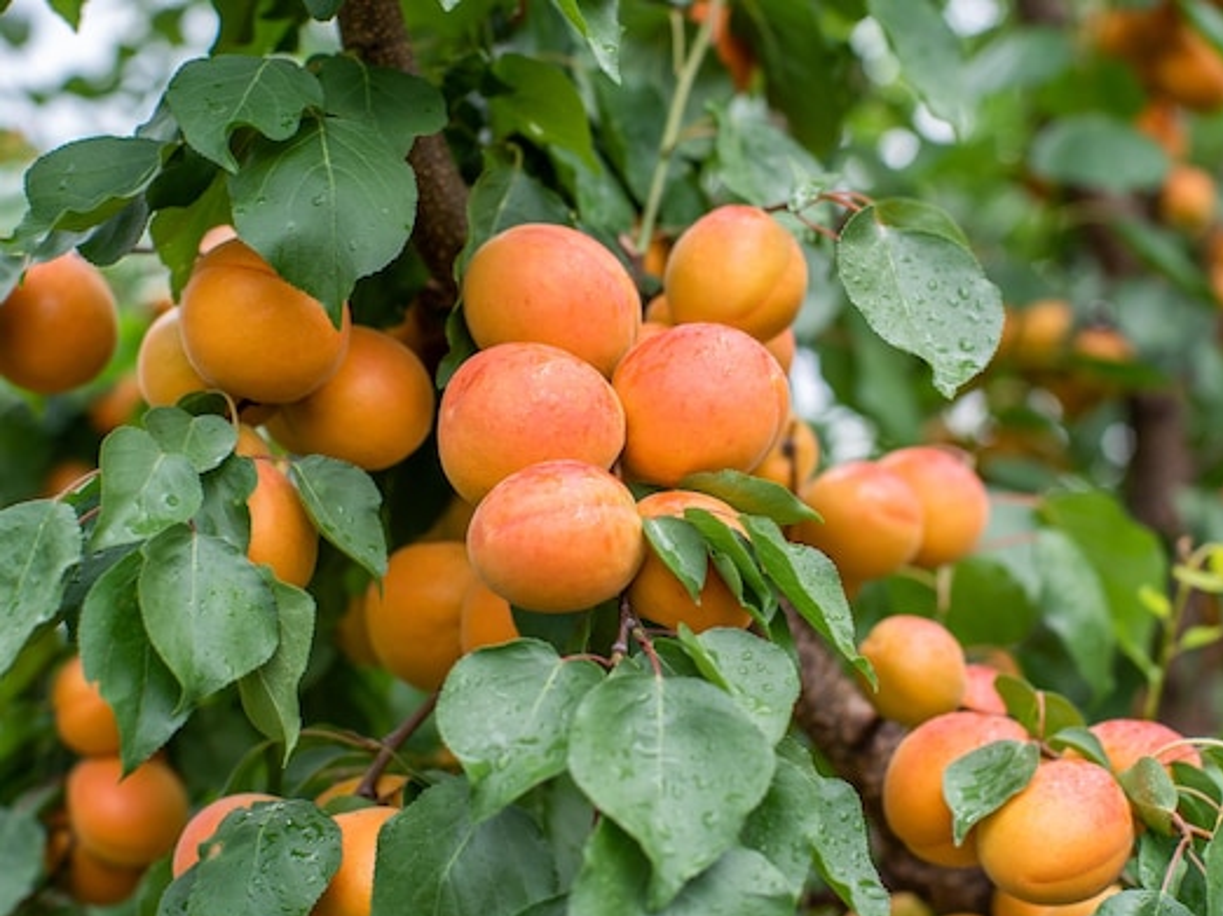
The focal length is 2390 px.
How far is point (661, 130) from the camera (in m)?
0.838
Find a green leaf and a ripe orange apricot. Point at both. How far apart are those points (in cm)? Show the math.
Green leaf: pixel (671, 769), depth: about 55.9 cm
Ripe orange apricot: pixel (523, 415), depth: about 63.6 cm
Difference in the image plane: about 9.5 cm
Depth difference = 63.6 - 55.9 = 7.7 cm
Straight-line distance = sqrt(difference in the image plane^2 + depth difference^2) = sqrt(9.5^2 + 7.7^2) = 12.2 cm
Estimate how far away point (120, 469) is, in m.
0.619
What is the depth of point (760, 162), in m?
0.812
